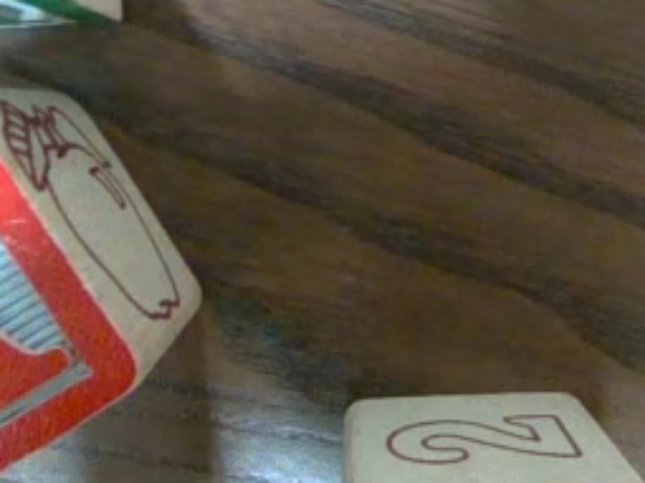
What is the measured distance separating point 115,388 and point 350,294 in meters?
0.04

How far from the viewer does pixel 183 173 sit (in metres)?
0.10

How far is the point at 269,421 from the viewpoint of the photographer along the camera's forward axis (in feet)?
0.34

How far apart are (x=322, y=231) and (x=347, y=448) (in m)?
0.03

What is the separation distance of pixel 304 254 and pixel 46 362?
3.6cm

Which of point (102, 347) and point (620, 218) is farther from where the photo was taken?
point (620, 218)

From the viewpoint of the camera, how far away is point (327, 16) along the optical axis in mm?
96

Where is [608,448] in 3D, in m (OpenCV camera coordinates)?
(0.030, 0.022, 0.082)

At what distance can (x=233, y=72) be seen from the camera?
0.10m

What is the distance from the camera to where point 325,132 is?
0.10m

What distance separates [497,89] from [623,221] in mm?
23

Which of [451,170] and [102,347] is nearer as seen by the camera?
[102,347]

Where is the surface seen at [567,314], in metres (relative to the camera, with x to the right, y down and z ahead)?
(0.031, 0.009, 0.100)

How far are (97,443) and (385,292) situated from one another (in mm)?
40

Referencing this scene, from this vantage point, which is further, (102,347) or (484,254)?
(484,254)

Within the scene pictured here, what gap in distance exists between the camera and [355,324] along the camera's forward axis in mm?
101

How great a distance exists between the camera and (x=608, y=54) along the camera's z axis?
9.5 cm

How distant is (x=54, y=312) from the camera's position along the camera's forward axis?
0.233 feet

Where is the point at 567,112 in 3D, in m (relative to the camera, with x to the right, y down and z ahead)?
(0.029, -0.015, 0.096)

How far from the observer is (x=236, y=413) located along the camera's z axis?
103 millimetres
